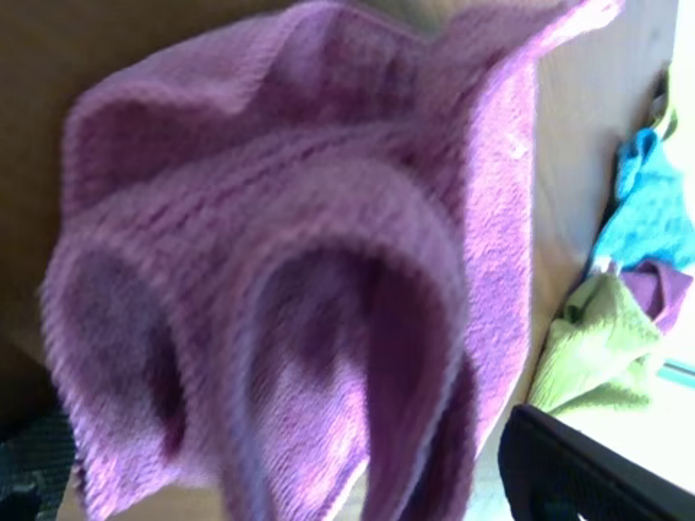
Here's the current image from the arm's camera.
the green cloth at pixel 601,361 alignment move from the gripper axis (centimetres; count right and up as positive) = (29.0, -19.4)
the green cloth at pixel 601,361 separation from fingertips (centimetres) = 44.0
